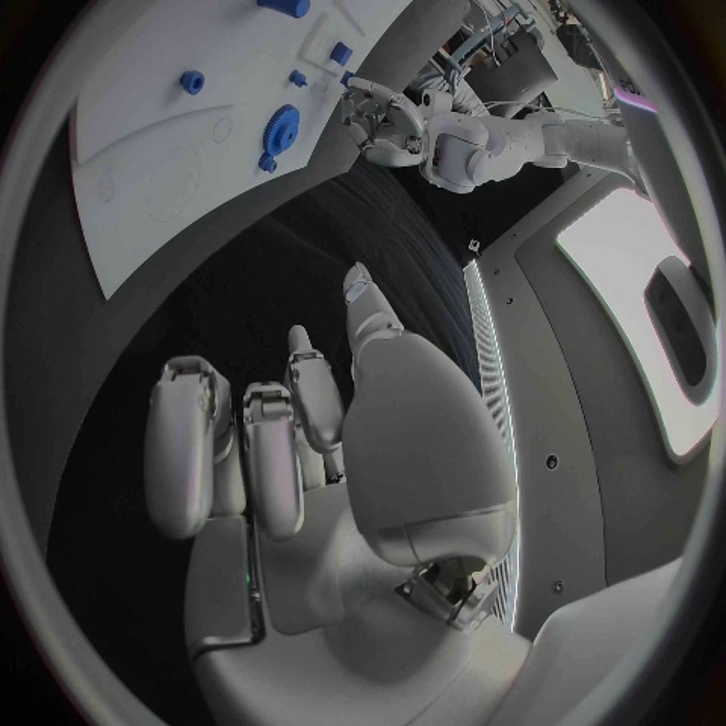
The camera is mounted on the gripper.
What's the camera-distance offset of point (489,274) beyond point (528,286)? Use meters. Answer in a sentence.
Behind point (528,286), at a greater camera distance, sits point (489,274), by 0.660 m.
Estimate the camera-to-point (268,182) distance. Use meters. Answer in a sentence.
Looking through the camera, point (268,182) is about 0.273 m away.
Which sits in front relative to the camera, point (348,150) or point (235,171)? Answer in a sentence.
Between point (348,150) and point (235,171), the one more in the foreground is point (235,171).
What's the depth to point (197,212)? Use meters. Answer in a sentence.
Along the camera's viewing axis, point (197,212) is 0.165 m out.
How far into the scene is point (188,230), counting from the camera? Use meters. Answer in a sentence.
Point (188,230) is at a depth of 0.172 m.
